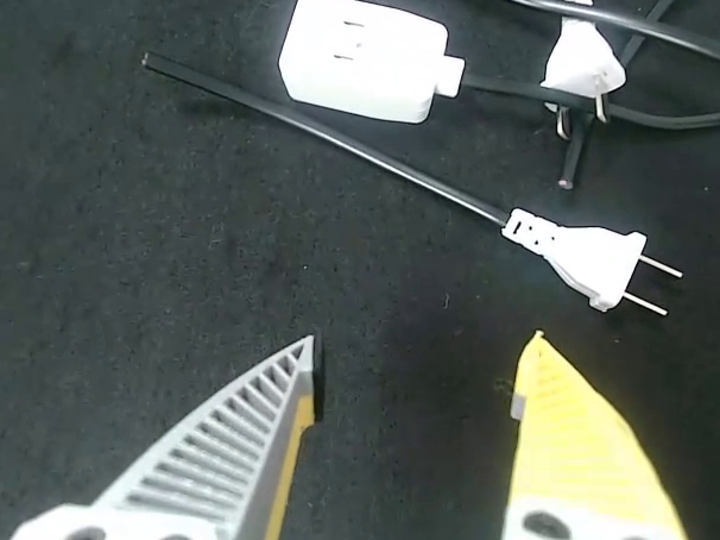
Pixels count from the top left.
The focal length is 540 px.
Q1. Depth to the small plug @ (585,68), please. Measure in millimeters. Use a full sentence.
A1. The small plug @ (585,68) sits 169 mm from the camera.

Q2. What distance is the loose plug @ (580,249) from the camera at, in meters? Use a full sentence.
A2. Relative to the camera, the loose plug @ (580,249) sits at a depth of 0.16 m.

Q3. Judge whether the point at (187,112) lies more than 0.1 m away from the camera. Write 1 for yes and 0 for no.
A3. 1

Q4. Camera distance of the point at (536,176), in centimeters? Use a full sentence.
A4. In camera coordinates, the point at (536,176) has a depth of 18 cm.

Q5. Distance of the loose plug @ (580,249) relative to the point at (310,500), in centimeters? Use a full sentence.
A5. The point at (310,500) and the loose plug @ (580,249) sit about 11 cm from each other.

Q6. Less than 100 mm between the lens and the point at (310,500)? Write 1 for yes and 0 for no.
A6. 0

